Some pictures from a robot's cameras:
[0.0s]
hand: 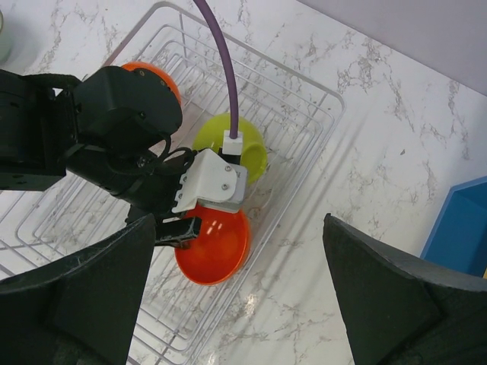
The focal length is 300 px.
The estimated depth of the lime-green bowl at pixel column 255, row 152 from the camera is 0.380 meters.
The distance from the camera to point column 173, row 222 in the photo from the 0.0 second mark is 0.316 meters.
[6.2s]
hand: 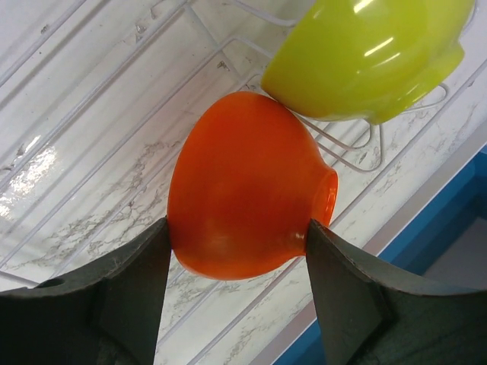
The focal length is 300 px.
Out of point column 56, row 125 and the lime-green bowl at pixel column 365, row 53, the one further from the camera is point column 56, row 125.
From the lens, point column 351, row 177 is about 0.327 meters away.
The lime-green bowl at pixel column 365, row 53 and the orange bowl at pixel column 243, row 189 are 0.074 meters apart.
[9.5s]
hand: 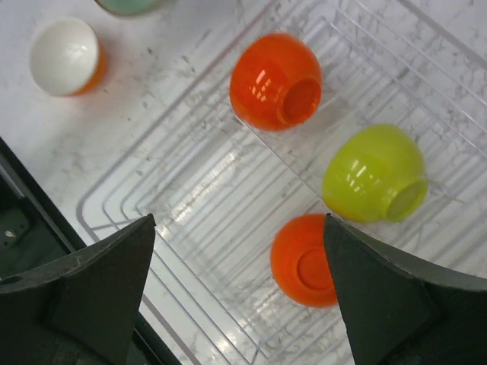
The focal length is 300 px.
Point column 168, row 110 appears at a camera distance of 0.444 meters.
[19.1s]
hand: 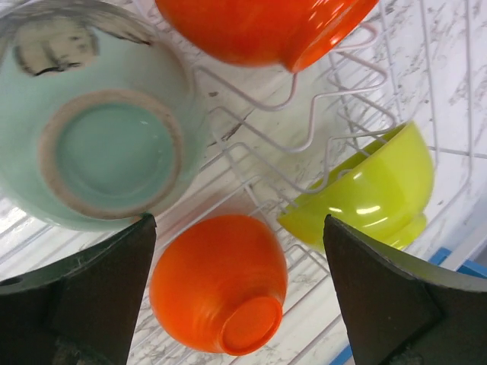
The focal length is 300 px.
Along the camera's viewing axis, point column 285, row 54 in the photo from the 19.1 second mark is 0.124 meters out.
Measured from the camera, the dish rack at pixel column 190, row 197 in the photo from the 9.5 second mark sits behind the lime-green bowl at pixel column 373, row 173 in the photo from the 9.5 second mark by 0.154 meters.
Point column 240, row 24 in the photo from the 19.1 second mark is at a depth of 0.113 meters.
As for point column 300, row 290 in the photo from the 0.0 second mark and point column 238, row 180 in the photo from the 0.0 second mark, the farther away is point column 300, row 290 in the photo from the 0.0 second mark.
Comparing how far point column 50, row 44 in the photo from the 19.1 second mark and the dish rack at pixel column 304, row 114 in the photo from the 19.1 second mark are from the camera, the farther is the dish rack at pixel column 304, row 114 in the photo from the 19.1 second mark.
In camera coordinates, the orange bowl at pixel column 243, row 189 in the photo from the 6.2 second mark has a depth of 0.127 meters.
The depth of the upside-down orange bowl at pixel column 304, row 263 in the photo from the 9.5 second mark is 0.316 meters.
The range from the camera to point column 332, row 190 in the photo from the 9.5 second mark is 0.299 meters.
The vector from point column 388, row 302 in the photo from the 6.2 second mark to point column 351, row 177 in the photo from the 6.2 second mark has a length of 0.281 meters.
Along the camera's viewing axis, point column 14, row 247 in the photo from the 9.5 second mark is 0.472 meters out.
